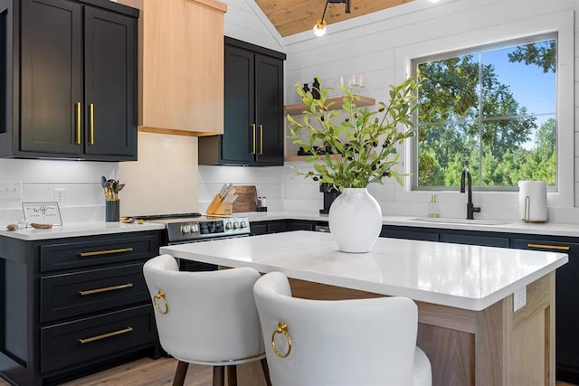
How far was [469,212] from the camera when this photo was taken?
12.3 ft

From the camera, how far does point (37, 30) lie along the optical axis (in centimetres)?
298

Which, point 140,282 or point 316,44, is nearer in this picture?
point 140,282

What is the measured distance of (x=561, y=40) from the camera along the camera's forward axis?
3412mm

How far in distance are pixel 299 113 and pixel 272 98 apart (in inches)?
17.1

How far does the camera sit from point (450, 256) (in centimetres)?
186

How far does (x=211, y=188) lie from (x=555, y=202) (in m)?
2.82

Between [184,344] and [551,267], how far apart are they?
128 centimetres

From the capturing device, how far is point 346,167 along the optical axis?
198 cm

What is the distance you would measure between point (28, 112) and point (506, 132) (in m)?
3.39

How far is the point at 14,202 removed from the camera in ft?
10.5

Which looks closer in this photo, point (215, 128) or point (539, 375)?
point (539, 375)

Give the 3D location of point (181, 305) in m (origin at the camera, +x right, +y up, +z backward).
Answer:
(-0.35, -0.36, -1.56)

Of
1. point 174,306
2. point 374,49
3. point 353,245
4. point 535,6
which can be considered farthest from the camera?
point 374,49

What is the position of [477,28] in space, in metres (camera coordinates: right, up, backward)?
(1.49, 1.31, -3.82)

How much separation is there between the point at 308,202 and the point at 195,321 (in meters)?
3.46

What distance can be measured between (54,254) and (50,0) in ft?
5.24

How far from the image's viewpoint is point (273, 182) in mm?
5121

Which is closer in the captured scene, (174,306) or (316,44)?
(174,306)

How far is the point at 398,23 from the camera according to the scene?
14.0 ft

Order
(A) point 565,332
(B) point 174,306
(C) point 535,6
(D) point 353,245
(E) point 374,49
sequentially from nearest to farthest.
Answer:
(B) point 174,306 < (D) point 353,245 < (A) point 565,332 < (C) point 535,6 < (E) point 374,49

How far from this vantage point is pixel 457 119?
159 inches

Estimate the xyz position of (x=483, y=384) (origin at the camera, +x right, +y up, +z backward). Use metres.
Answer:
(0.56, -0.56, -1.40)
